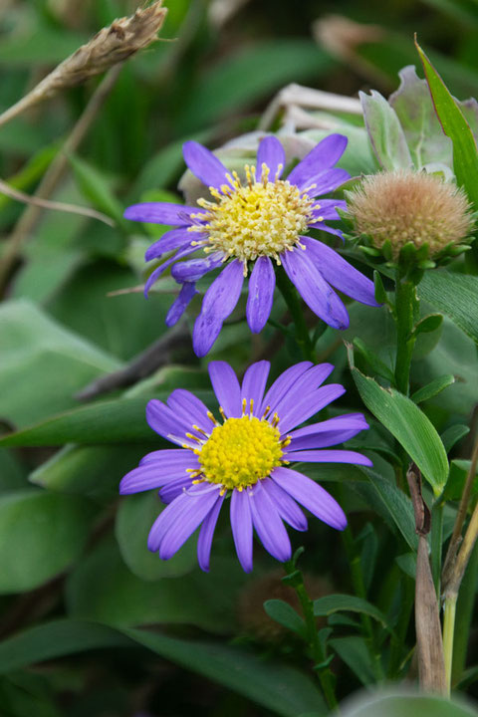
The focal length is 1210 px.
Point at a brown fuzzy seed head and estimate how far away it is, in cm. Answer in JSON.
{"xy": [409, 210], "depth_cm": 16.1}
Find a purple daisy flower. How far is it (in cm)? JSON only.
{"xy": [245, 460], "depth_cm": 17.1}
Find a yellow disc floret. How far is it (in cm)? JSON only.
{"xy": [254, 217], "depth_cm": 18.5}
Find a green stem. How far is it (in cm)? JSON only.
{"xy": [312, 633], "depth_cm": 17.7}
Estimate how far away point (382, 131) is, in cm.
19.0
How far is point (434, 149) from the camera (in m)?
0.204
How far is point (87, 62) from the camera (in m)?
0.192
